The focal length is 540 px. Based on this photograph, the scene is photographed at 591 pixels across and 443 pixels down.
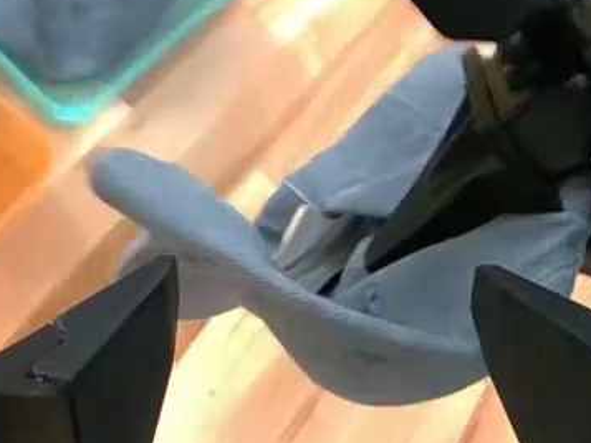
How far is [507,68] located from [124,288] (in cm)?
11.9

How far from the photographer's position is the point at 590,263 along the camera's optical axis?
0.571 ft

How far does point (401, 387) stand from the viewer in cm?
14.5

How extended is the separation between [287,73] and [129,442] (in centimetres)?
36.6

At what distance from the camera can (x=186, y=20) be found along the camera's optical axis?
0.356 meters

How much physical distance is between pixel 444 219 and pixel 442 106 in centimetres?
3.9

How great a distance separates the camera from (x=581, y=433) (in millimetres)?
78

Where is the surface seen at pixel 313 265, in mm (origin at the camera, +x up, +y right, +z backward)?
(-15, 6, -185)

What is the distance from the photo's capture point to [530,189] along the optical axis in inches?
6.06

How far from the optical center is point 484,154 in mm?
153

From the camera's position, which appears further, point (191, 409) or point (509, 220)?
point (191, 409)

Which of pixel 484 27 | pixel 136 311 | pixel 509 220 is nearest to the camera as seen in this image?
pixel 136 311

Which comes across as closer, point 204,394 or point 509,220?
point 509,220

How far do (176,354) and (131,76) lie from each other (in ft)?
0.602

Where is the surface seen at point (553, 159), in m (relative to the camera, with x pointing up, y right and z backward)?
(0.017, 0.072, -0.148)

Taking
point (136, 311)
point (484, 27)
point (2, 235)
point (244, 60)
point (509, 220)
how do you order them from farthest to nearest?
point (244, 60) → point (2, 235) → point (509, 220) → point (484, 27) → point (136, 311)

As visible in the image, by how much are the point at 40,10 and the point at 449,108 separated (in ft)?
0.862

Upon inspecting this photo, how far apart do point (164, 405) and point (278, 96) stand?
233mm

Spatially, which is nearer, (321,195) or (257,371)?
(321,195)

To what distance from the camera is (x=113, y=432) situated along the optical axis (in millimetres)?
75

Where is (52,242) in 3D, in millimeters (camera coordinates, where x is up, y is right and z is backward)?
(-12, -148, -328)

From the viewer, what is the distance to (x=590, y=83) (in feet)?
0.441

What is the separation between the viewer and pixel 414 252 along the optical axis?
172 mm
